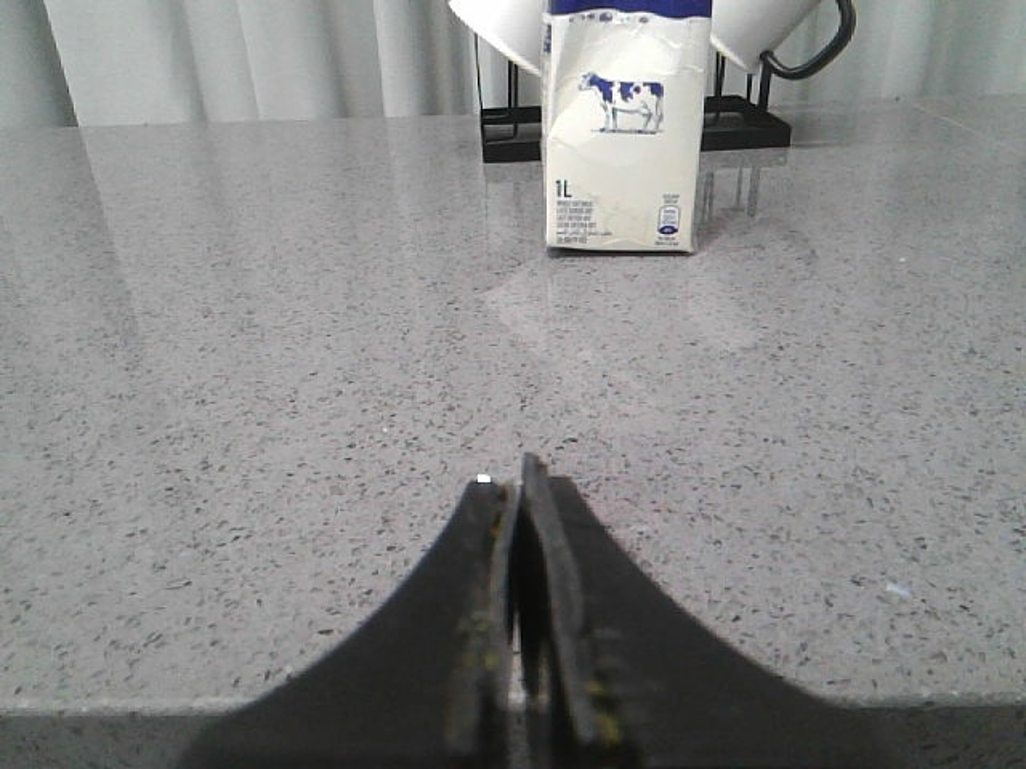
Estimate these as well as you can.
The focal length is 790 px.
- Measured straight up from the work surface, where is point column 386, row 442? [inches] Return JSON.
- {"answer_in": 0.0}
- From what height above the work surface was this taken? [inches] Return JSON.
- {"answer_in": 5.7}
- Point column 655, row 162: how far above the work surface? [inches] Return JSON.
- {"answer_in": 1.9}
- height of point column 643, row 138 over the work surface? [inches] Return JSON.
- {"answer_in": 2.3}
